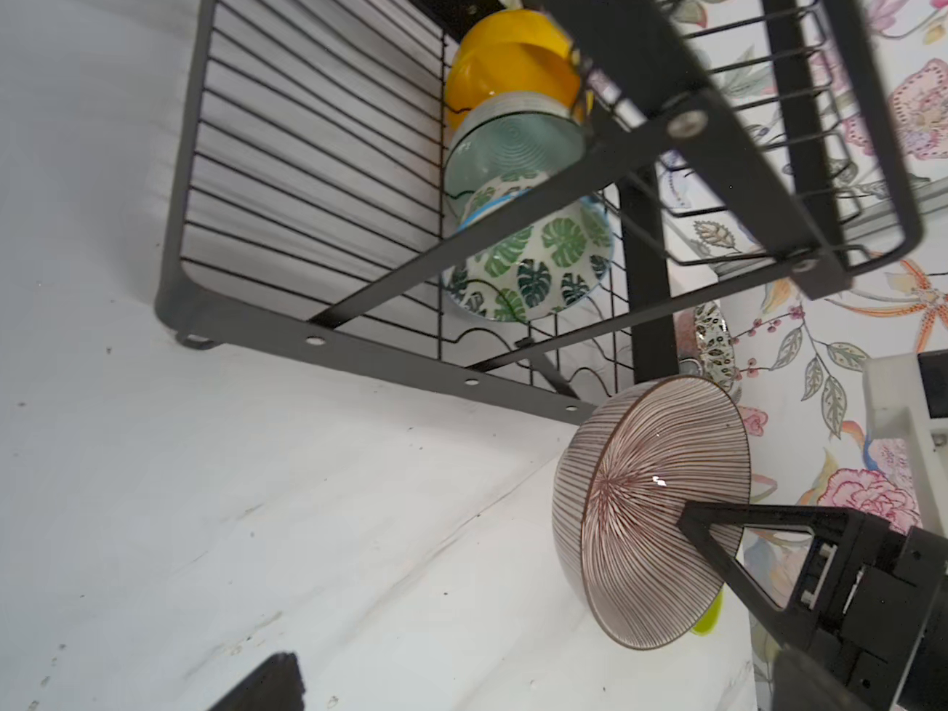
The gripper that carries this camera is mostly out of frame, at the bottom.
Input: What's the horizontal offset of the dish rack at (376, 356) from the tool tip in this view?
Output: 8.2 centimetres to the left
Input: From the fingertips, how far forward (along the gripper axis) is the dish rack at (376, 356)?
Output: 18.1 centimetres
